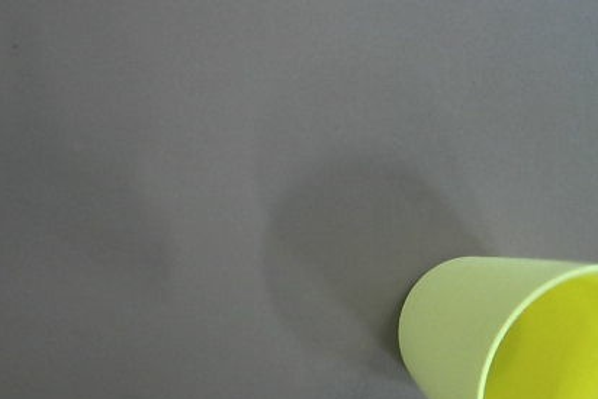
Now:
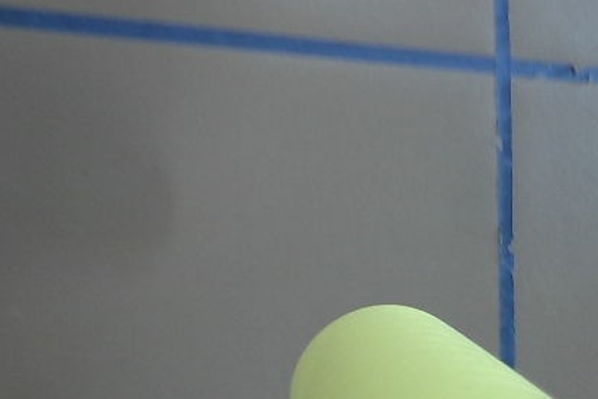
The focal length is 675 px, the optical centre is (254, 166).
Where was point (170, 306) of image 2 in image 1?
[190, 104]
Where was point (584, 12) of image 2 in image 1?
out of view
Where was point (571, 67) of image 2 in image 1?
out of view
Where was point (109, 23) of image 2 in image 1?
out of view
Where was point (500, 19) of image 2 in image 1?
out of view
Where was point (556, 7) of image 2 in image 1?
out of view
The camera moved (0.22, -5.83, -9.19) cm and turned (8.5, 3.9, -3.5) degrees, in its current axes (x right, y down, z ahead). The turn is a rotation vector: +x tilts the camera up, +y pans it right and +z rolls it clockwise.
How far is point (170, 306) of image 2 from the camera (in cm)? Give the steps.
Match in image 1: (190, 104)
Lens distortion: small
With the camera's turn undone = (190, 104) rotated by (-8.5, -3.9, 3.5) degrees = (144, 199)
Parallax in y = 199 − 306 = -107 px
Pixels from centre = 199 − 166 = 33 px
Depth = (focal length × move down − pixels from centre × move ahead) ÷ parallax = (675 × (-5.83) − 33 × (-9.19)) ÷ (-107) = (-3935.25 − (-303.27)) ÷ (-107) = -3631.98 ÷ (-107) = 33.9 cm
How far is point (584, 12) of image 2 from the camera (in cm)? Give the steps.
Match in image 1: out of view, so can't triangulate
Depth by eye ≈ 42.0 cm
